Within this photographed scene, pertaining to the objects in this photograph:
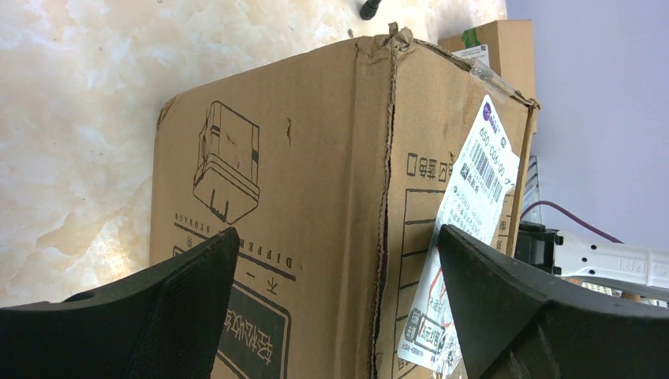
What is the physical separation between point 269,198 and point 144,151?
0.186m

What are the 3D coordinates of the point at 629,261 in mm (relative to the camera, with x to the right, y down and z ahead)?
(391, 98, 456)

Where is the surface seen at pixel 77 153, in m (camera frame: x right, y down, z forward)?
(-0.200, -0.027, 0.256)

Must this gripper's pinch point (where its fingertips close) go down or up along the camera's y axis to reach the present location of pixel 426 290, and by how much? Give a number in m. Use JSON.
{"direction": "down", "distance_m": 0.023}

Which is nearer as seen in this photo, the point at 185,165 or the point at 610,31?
the point at 185,165

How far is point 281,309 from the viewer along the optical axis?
15.0cm

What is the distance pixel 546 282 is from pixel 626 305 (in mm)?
21

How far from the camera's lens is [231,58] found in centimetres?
32.6

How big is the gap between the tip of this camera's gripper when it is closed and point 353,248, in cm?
2.8

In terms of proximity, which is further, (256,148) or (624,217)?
(624,217)

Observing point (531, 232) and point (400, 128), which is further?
point (531, 232)

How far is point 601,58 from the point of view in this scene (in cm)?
64.1

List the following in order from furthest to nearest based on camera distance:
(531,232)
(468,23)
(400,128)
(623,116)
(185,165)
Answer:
1. (623,116)
2. (468,23)
3. (531,232)
4. (185,165)
5. (400,128)

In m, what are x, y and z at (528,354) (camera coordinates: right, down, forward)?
(0.044, 0.039, 0.079)

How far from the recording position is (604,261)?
47.1cm

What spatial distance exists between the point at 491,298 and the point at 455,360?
0.087m

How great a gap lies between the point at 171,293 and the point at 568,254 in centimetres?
56.4

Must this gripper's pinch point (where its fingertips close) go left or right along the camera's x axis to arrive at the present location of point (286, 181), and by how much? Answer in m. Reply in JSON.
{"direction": "left", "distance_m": 0.024}

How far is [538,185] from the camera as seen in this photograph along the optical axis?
0.833 metres

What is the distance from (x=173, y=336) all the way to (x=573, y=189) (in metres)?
0.905

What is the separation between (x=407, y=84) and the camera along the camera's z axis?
121mm

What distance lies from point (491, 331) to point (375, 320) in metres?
0.038

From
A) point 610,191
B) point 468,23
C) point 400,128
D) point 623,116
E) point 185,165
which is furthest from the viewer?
point 610,191

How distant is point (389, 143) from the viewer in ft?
0.384

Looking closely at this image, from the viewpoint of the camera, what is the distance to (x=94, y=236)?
26.8 centimetres

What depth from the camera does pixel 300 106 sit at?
14.7 cm

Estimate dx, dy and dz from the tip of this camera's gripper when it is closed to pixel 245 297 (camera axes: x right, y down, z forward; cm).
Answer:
(-4.7, 3.4, 2.0)
